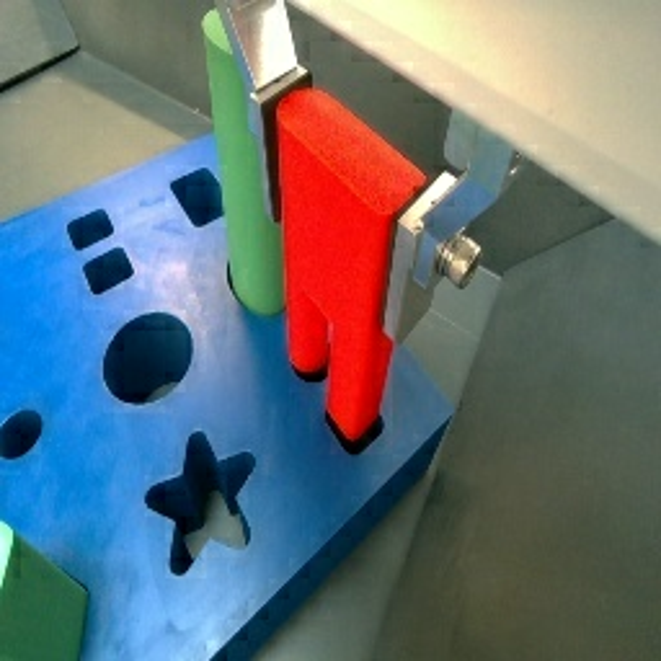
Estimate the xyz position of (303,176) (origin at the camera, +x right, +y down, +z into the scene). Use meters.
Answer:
(-0.006, -0.035, 0.123)

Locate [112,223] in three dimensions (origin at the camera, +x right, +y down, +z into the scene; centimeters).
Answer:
(-12.8, -4.9, 24.4)

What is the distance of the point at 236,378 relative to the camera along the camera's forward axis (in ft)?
0.649

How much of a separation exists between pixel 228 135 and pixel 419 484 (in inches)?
6.70

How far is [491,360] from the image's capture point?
266mm

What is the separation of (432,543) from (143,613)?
136 millimetres

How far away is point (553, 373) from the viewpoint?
222 millimetres

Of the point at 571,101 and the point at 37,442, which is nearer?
the point at 571,101

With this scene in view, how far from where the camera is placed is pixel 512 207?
0.284m

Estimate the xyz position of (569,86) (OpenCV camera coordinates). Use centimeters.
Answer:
(4.0, -3.0, 6.4)

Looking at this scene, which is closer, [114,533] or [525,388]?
[114,533]

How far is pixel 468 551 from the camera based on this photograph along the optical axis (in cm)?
18.9

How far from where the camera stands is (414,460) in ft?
0.627

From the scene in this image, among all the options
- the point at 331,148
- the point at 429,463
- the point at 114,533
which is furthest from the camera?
the point at 429,463

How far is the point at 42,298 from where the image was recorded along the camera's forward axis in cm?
21.4

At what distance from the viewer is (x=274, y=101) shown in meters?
0.124

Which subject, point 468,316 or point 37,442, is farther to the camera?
point 468,316

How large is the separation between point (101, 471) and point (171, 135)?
0.925 feet

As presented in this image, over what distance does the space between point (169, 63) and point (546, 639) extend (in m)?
0.438

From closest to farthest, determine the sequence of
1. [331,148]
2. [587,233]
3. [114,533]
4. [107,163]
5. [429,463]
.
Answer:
[331,148] < [114,533] < [429,463] < [587,233] < [107,163]

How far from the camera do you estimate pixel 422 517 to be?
220 mm

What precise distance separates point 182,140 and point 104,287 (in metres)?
0.175

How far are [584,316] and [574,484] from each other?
91 mm
